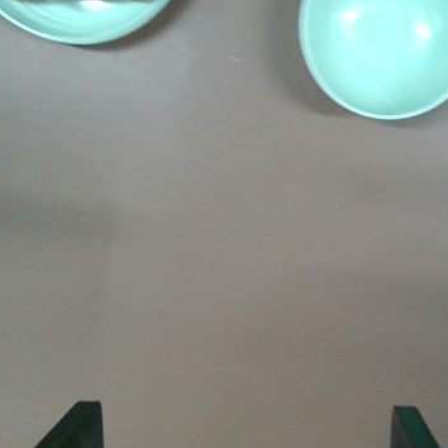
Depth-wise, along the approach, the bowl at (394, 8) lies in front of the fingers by 9.8 in.
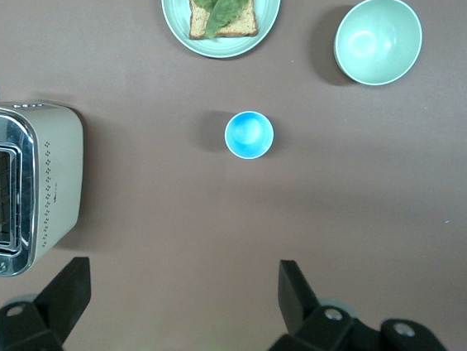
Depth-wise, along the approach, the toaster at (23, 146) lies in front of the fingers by 10.6 in.
